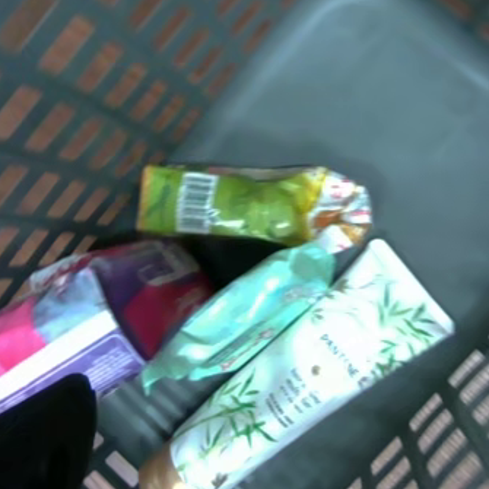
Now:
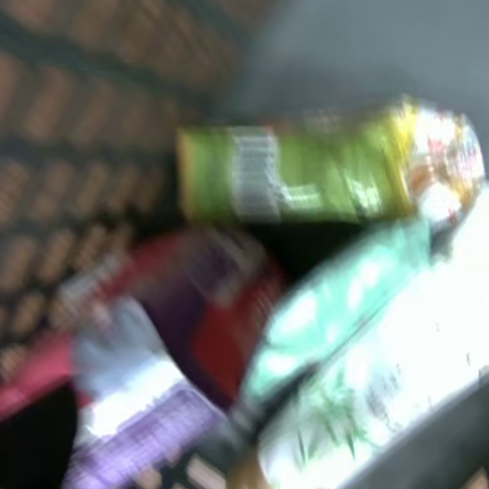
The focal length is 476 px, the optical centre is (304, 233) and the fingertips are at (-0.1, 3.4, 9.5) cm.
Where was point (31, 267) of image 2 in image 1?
[6, 254]
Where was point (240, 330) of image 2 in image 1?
[168, 313]
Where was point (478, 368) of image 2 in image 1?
[358, 379]
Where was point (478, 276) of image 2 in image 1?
[364, 304]
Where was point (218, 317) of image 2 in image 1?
[152, 296]
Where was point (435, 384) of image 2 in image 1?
[323, 388]
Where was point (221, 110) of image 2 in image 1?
[179, 154]
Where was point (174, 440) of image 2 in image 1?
[101, 378]
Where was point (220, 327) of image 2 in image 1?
[152, 304]
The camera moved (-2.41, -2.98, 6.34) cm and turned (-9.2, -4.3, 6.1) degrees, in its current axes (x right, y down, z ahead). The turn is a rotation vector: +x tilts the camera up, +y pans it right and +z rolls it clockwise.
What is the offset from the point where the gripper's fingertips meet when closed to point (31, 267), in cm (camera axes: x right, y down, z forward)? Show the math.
In image 1: (6, 254)
Lens distortion: small
Without the rotation = (6, 254) rotated by (9.2, 4.3, -6.1) degrees = (53, 207)
Shift in y = 207 − 267 = -60 px
Pixels from centre = 207 − 233 = -26 px
Depth = (focal length × move down − pixels from centre × move ahead) / shift = (476 × (-2.98) − (-26) × 6.34) / (-60) = (-1418.48 − (-164.84)) / (-60) = -1253.64 / (-60) = 20.9 cm
Right of the camera ≈ -12.1 cm
Down from the camera ≈ 1.5 cm
From the fingertips = (right, down, depth) − fingertips = (-12.1, 1.5, 20.9) − (-0.1, 3.4, 9.5) = (-12.0, -1.9, 11.4) cm
Would the fingertips close on that exact spot? no
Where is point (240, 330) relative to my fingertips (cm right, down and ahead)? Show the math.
In image 1: (168, 313)
Lens distortion: small
Without the rotation = (168, 313) rotated by (9.2, 4.3, -6.1) degrees = (213, 247)
Shift in y = 247 − 330 = -83 px
Pixels from centre = 247 − 233 = 14 px
Depth = (focal length × move down − pixels from centre × move ahead) / shift = (476 × (-2.98) − 14 × 6.34) / (-83) = (-1418.48 − 88.76) / (-83) = -1507.24 / (-83) = 18.2 cm
Right of the camera = (x − centre x) × depth / focal length = (240 − 304) × 18.2 / 476 = -2.4 cm
Down from the camera = (y − centre y) × depth / focal length = (330 − 233) × 18.2 / 476 = 3.7 cm
From the fingertips = (right, down, depth) − fingertips = (-2.4, 3.7, 18.2) − (-0.1, 3.4, 9.5) = (-2.3, 0.3, 8.7) cm
Would the fingertips close on that exact spot? no
